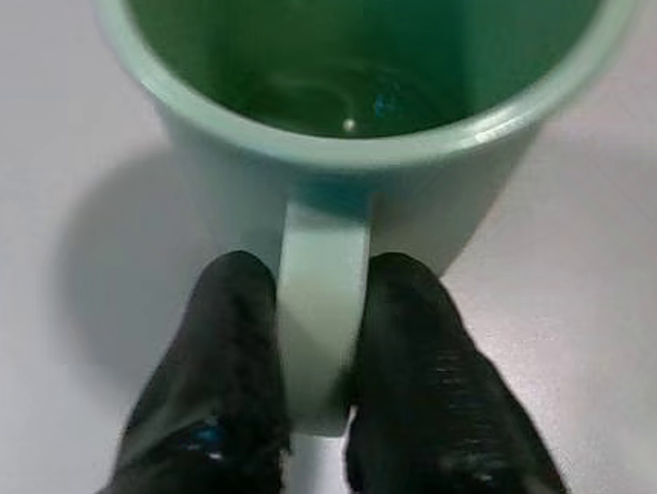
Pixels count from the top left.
depth of the surface at 340,300
A) 51 millimetres
B) 81 millimetres
=> B) 81 millimetres
The surface at 322,79 or the surface at 376,336, farther from camera?
A) the surface at 376,336
B) the surface at 322,79
=> B) the surface at 322,79
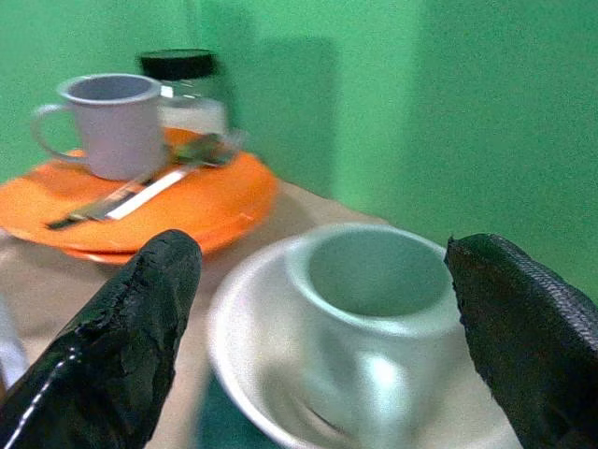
depth of the surface at 250,329
A) 211 millimetres
B) 117 millimetres
=> A) 211 millimetres
The surface at 134,260 or the surface at 343,156, farther from camera?
A) the surface at 343,156
B) the surface at 134,260
=> A) the surface at 343,156
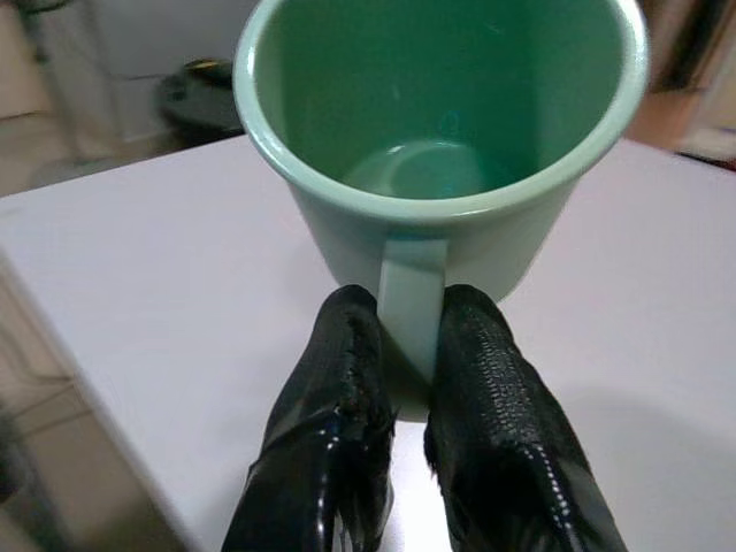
depth of the surface at 213,309
A) 336 millimetres
B) 510 millimetres
=> A) 336 millimetres
The surface at 454,243 or the surface at 181,474, farther from camera?
A) the surface at 181,474
B) the surface at 454,243
=> A) the surface at 181,474
